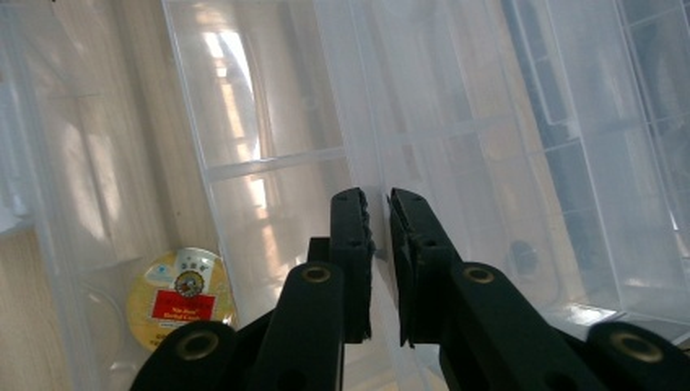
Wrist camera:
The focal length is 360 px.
Query: Is point (235, 35) nearer the camera than point (44, 103), or is it the reverse?
Result: Point (44, 103) sits closer.
Query: closest to cam between point (303, 246) and point (212, 264)?
Result: Looks like point (212, 264).
Query: What distance separates point (101, 28) from the camera?
Result: Estimated at 257 millimeters.
Query: what is distance of point (77, 334) to the camera
Result: Around 227 millimeters.
Query: So how far is point (77, 334) from point (235, 35)?
Result: My estimate is 241 millimeters.
Query: Measure how far point (44, 103) and point (212, 264) are from each other.
Result: 154 millimeters
Query: Camera-to-point (129, 149) range?
Result: Somewhere near 255 millimeters.
